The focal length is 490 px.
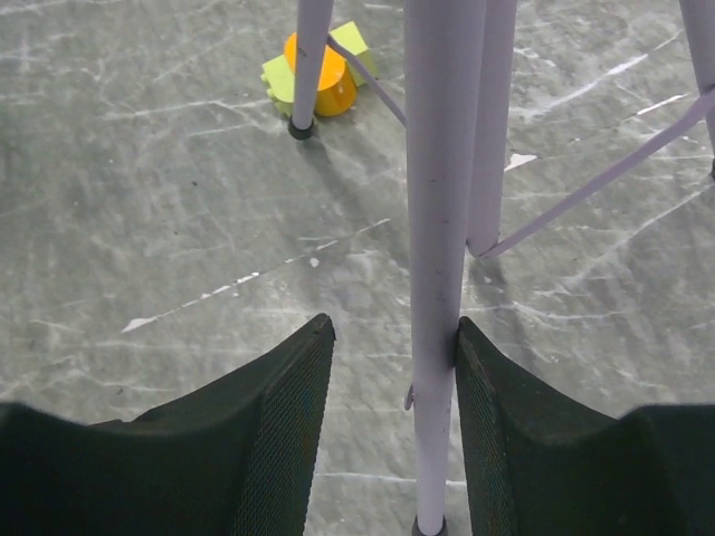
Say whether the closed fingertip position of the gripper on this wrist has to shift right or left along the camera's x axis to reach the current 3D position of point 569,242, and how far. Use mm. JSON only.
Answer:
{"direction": "right", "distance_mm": 130}

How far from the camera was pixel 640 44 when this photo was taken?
33.5 centimetres

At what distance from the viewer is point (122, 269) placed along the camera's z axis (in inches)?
15.33

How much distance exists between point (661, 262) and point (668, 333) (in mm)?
45

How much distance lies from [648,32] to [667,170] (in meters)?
0.115

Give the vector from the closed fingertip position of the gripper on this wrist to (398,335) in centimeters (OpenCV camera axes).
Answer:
(1.7, 2.6, 16.9)

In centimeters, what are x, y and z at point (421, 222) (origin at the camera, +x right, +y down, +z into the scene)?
(1.5, -1.0, 11.1)

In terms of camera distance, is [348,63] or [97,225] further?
[97,225]

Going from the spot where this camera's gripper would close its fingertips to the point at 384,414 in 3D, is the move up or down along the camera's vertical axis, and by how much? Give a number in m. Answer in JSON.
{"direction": "down", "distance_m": 0.074}

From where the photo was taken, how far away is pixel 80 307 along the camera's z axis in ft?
1.275

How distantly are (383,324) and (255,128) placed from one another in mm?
194

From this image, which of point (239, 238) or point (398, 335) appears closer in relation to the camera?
point (398, 335)

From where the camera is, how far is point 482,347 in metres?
0.112

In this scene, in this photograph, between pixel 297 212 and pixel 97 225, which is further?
pixel 97 225

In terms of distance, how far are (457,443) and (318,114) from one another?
0.263m

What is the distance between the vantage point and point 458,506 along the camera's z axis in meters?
0.277

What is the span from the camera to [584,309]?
0.957 feet

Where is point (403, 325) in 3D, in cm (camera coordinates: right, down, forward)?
(3.1, 3.8, 31.9)

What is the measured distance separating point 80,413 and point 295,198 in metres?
0.214

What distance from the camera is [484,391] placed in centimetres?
8.9

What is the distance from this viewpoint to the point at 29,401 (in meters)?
0.375

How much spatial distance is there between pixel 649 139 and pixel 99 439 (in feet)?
1.188

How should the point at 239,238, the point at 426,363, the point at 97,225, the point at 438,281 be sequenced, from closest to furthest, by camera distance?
the point at 438,281 < the point at 426,363 < the point at 239,238 < the point at 97,225

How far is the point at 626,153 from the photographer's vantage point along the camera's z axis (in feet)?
1.028

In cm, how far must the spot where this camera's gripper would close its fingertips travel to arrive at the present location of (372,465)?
18.2

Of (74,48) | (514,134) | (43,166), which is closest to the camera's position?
(514,134)

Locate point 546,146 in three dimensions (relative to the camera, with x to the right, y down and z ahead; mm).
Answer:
(134, -86, 330)
